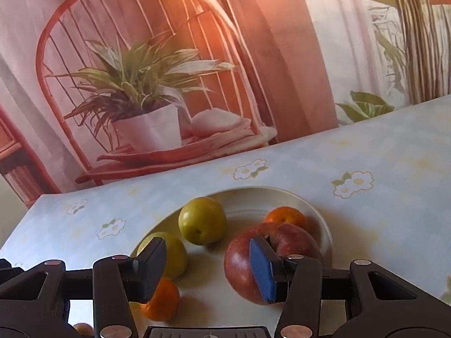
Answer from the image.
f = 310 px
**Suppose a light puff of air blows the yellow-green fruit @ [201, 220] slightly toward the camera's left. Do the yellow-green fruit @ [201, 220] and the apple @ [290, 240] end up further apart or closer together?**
further apart

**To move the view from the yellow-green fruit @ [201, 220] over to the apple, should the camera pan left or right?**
right

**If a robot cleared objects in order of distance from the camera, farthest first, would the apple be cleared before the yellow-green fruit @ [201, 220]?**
no

